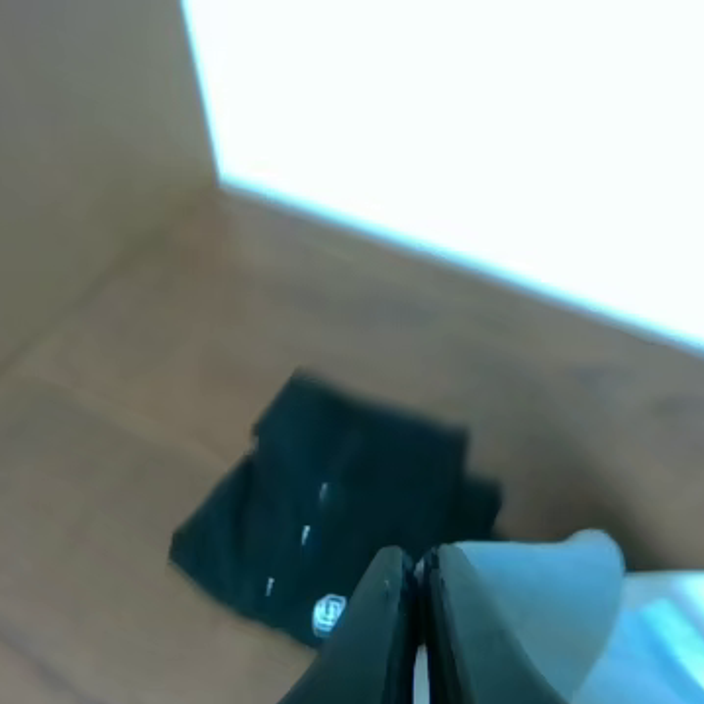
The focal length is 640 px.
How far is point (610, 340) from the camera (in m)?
0.69
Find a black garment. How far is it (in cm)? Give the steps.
Pixel: (348, 487)
Edge pixels: (267, 623), (419, 415)
Span in pixels = sqrt((419 - 267)^2 + (623 - 415)^2) = 258 px
True span ≈ 21.9 cm
Distance from the camera = focal length * true span / span in pixels = 640 * 21.9 / 258 = 54.3 cm
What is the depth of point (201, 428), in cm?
59.2
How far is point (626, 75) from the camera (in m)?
0.53
